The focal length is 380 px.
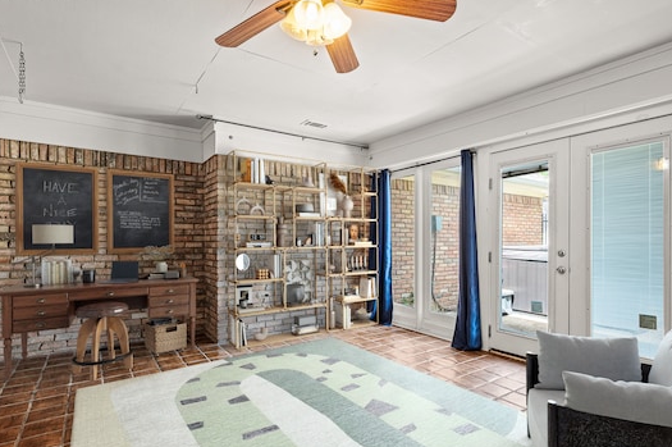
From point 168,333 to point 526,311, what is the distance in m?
3.87

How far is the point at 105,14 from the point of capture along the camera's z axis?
249 centimetres

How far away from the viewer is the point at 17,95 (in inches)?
156

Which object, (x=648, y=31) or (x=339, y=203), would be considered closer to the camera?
(x=648, y=31)

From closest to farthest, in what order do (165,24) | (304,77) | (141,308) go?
(165,24)
(304,77)
(141,308)

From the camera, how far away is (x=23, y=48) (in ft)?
9.59

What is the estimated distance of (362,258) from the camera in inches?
223

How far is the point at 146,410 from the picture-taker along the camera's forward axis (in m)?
2.71

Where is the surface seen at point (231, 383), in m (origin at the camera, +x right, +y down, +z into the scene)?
(-0.88, 1.36, 3.19)

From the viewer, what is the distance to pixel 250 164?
463cm

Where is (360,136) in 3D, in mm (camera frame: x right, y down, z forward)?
(342, -1196, 5371)

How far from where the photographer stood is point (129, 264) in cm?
420

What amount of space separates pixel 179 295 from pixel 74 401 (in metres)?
1.43

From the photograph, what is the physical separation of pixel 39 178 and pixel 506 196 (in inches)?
197

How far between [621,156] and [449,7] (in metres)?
2.39

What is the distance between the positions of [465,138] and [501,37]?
1660 mm

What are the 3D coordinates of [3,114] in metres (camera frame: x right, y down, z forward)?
(-3.36, -1.09, 4.00)

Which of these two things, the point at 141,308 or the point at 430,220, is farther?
the point at 430,220

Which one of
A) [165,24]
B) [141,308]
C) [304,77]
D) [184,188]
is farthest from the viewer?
[184,188]

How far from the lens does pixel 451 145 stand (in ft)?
14.7

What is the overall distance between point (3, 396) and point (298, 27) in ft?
11.8

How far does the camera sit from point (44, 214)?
414 centimetres

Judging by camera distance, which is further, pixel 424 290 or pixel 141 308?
pixel 424 290
